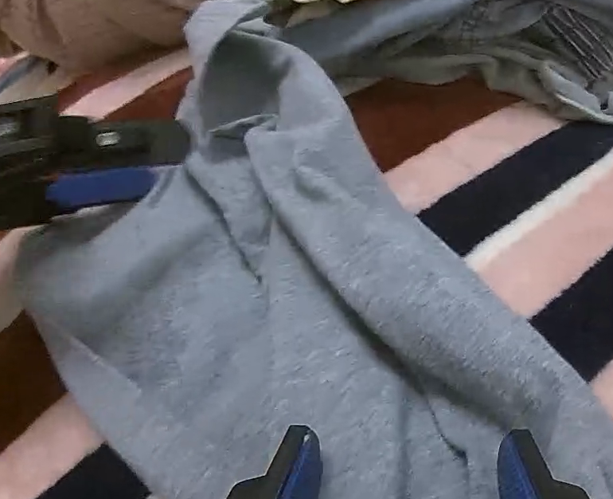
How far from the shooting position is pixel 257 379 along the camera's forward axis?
6.40 inches

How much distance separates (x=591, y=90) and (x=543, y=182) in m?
0.079

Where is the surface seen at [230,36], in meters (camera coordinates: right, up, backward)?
(-0.043, 0.111, -0.239)

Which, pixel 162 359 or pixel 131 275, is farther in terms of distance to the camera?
pixel 131 275

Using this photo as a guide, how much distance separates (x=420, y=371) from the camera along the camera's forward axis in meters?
0.144

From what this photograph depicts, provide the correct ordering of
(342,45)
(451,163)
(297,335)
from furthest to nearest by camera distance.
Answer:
(342,45) → (451,163) → (297,335)

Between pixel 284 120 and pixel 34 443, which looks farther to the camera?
pixel 284 120

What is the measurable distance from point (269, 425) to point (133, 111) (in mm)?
268

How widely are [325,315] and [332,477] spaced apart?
57 millimetres

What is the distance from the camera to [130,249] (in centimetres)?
22.1

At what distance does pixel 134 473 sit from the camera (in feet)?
0.500

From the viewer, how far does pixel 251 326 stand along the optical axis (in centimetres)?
17.9

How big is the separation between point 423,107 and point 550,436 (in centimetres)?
18.9

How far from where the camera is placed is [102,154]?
167 mm

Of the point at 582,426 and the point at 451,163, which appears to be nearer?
the point at 582,426

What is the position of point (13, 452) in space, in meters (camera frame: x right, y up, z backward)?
(-0.131, -0.079, -0.171)

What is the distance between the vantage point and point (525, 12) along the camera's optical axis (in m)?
0.219

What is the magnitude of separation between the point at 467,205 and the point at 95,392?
17.2 cm

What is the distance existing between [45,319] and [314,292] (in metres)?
0.135

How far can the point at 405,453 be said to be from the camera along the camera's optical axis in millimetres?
132

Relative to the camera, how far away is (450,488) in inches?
4.85

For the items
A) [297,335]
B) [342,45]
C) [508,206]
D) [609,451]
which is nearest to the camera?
[609,451]

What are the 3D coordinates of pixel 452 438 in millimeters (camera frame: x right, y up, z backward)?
(42, -55, -132)
